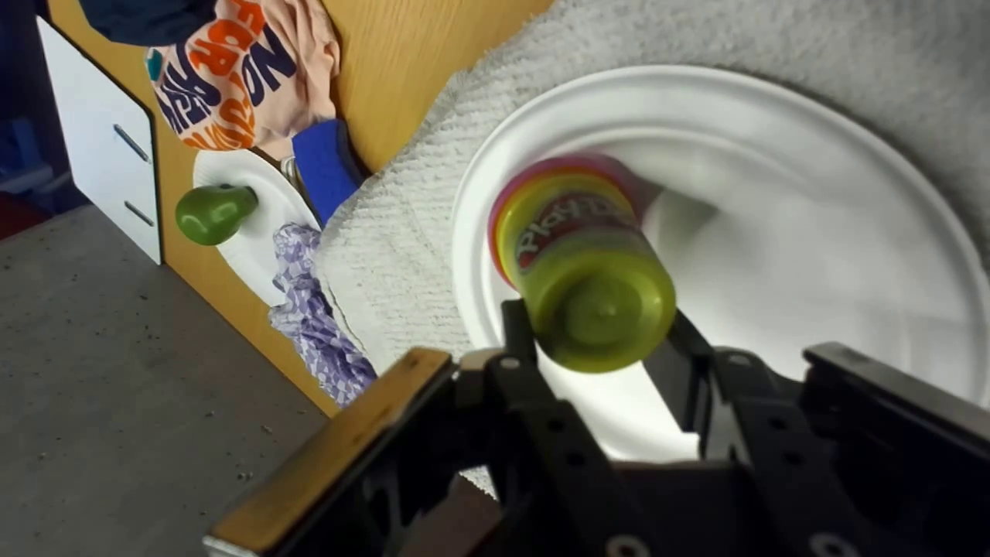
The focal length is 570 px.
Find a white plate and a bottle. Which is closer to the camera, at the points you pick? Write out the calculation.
White plate: at (819, 294), depth ~ 16.8 cm
Bottle: at (584, 259), depth ~ 13.7 cm
Depths: 13.7 < 16.8
Answer: bottle
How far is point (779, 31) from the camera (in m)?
0.142
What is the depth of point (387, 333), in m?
0.290
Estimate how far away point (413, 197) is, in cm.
23.4
